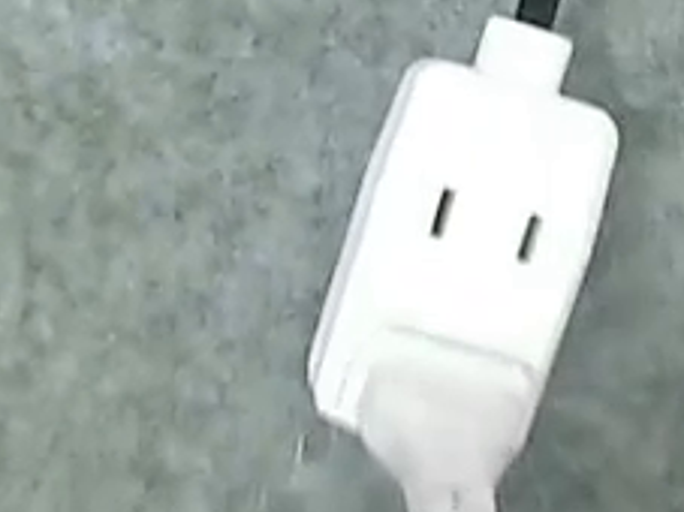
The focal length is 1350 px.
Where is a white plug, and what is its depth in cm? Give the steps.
Position in the image: (483, 188)
Edges: (397, 473), (536, 27)
Span in pixels = √((536 − 397)² + (473 − 27)²) = 467 px
Actual span ≈ 6.3 cm
Distance from the camera = focal length × actual span ÷ span in pixels = 1350 × 6.3 ÷ 467 = 18.2 cm
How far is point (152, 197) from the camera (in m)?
0.196
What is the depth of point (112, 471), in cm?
19.4
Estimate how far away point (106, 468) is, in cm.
19.4
